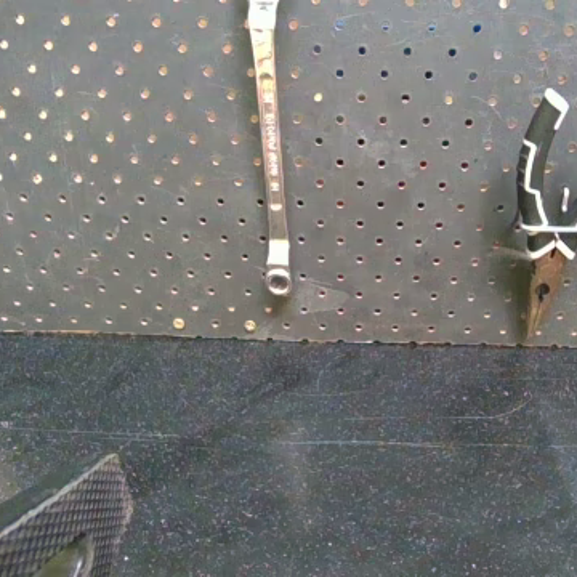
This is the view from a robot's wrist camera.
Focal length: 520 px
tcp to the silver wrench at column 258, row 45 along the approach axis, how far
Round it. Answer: ~23 cm
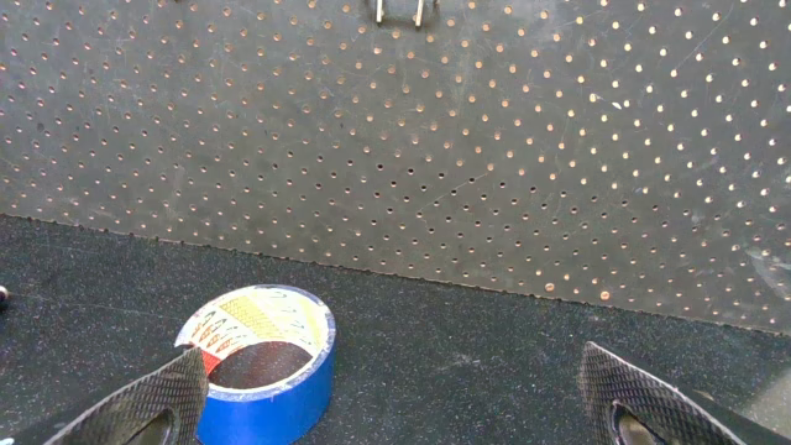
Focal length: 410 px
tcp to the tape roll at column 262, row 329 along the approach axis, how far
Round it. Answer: ~14 cm
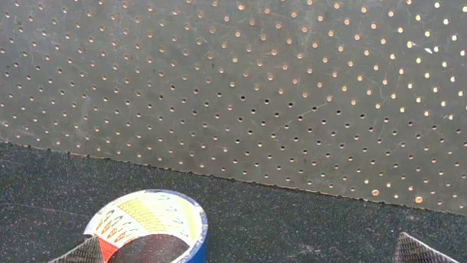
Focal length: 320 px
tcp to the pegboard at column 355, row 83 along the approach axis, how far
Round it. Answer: ~24 cm
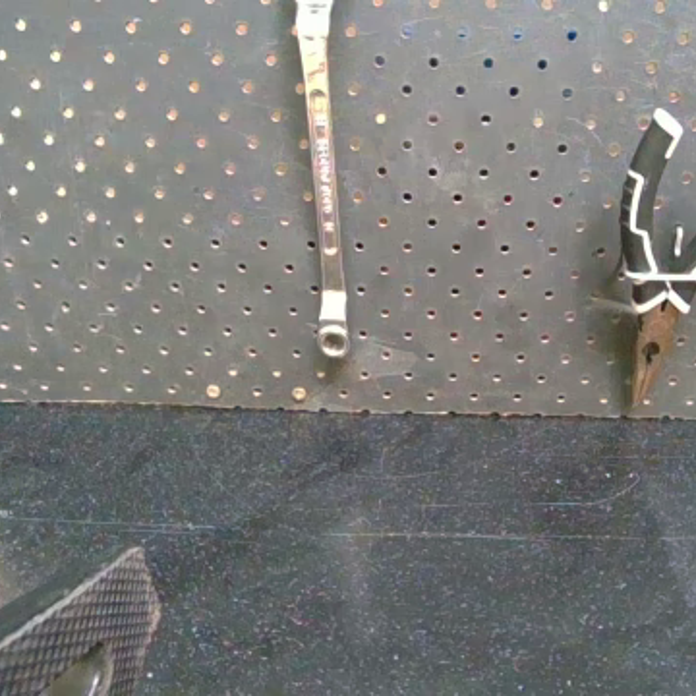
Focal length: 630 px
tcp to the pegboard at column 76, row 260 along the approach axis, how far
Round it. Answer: ~25 cm
